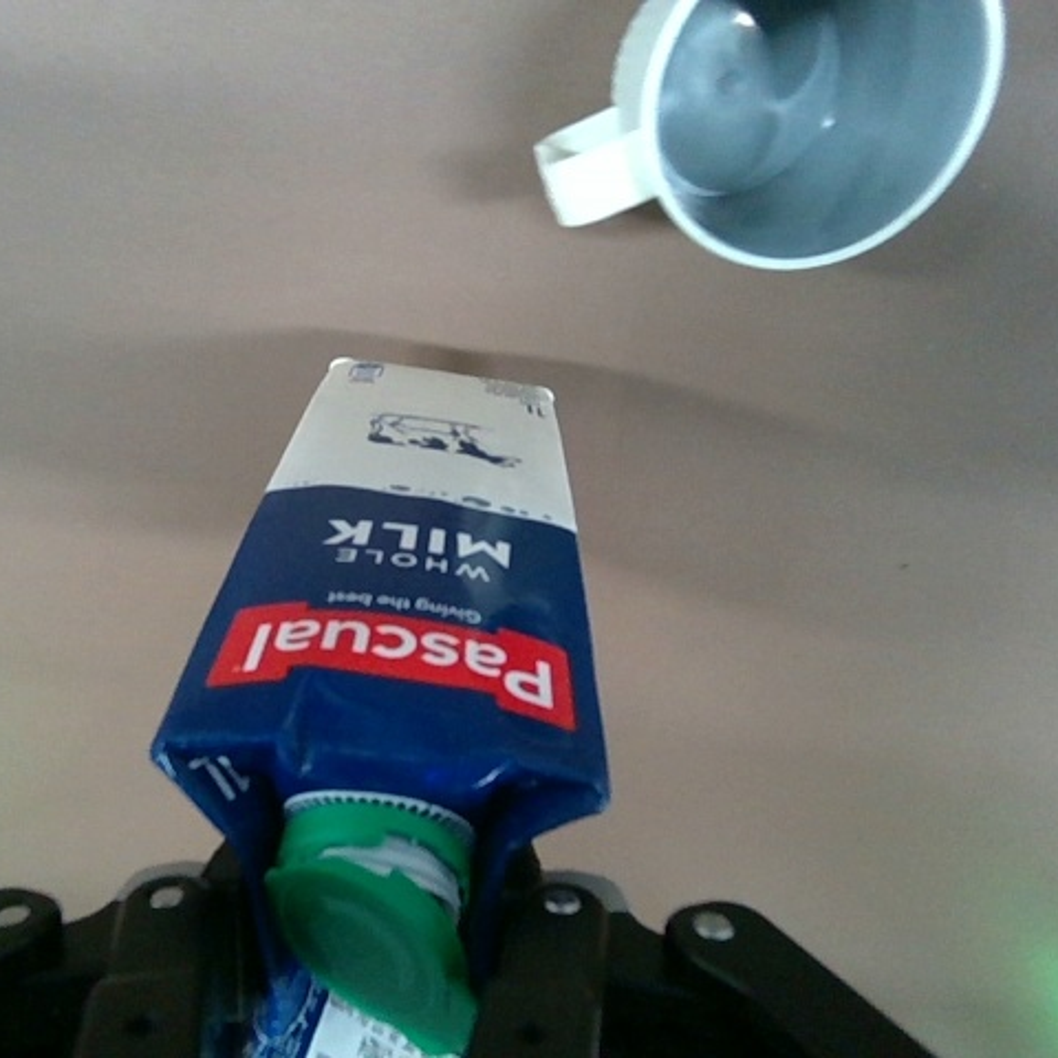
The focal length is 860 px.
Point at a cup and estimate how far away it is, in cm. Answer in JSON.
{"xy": [821, 113], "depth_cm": 28.1}
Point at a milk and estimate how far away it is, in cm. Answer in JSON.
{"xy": [415, 620], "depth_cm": 14.6}
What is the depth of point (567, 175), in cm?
22.8
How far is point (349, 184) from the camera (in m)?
0.310
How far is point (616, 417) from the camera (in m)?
0.348
